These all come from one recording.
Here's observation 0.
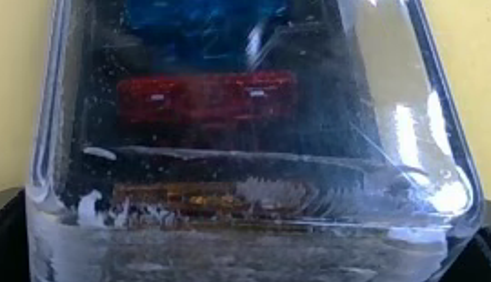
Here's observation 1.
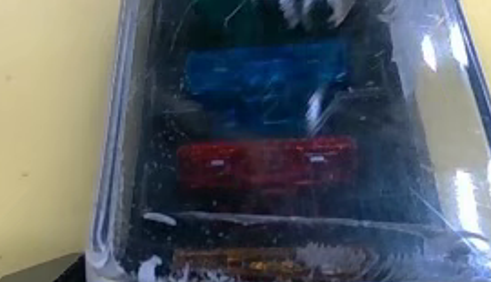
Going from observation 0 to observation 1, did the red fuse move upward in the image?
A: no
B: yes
A: no

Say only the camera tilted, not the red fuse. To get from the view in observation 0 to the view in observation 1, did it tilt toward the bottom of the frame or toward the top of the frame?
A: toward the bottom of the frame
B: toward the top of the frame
B: toward the top of the frame

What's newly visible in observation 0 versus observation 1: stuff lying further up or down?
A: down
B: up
A: down

